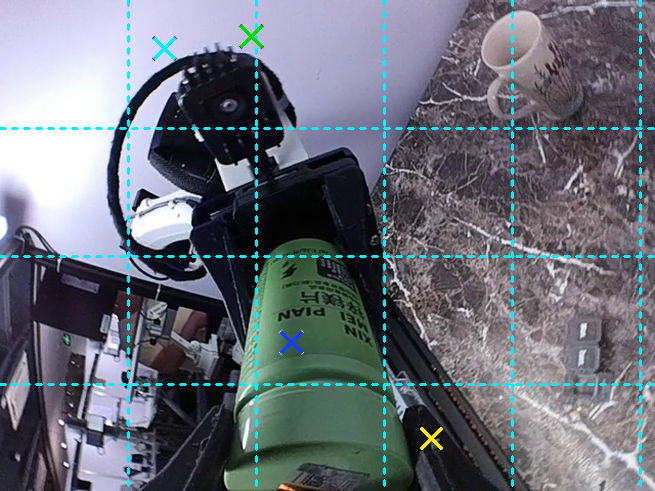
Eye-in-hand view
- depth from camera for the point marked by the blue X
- 9.5 cm
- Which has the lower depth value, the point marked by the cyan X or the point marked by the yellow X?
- The point marked by the yellow X
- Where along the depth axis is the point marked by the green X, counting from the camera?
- 58.9 cm
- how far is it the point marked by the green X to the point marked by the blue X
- 66.9 cm
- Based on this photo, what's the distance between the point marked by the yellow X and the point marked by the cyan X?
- 71.6 cm
